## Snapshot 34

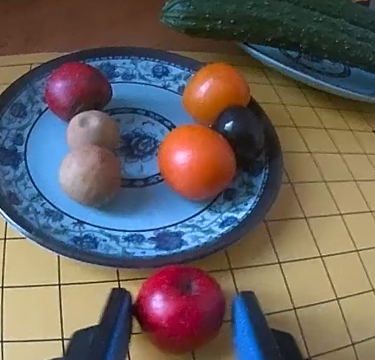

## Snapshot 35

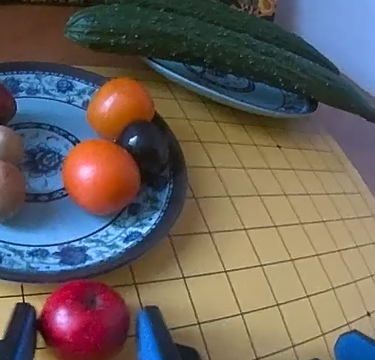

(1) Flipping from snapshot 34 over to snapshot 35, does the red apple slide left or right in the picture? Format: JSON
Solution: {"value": "left"}
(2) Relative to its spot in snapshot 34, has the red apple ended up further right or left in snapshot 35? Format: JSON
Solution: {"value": "left"}
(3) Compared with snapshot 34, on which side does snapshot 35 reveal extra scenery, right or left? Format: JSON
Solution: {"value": "right"}
